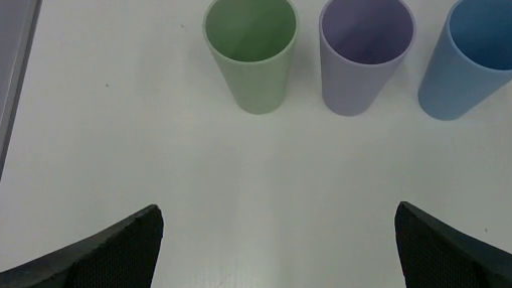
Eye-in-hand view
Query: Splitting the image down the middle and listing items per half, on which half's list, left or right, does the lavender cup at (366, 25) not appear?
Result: Left.
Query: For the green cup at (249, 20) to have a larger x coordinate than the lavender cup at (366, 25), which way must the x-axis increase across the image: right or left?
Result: Left.
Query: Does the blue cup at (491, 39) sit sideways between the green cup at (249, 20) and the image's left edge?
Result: No.
